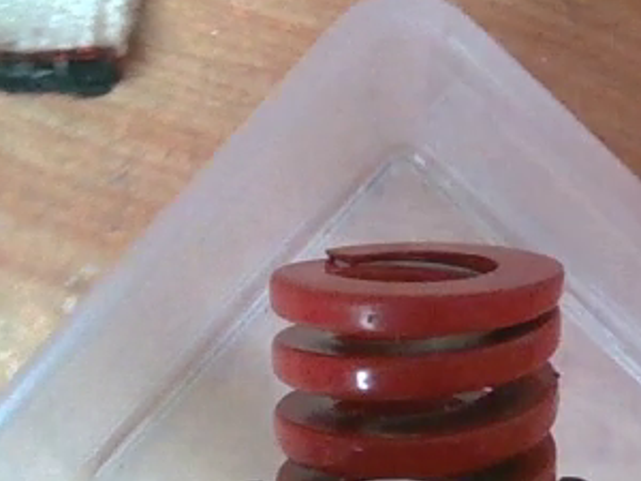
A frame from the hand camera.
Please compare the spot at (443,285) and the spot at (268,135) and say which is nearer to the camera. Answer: The spot at (443,285).
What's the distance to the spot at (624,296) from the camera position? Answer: Around 6.0 in.
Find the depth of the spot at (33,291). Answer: Around 6.4 in.
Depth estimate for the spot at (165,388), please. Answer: Around 6.3 in.
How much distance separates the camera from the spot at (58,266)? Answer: Around 6.4 in.
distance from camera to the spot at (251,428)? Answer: Around 6.3 in.
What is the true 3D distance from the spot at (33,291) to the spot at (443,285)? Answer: Around 4.1 in.
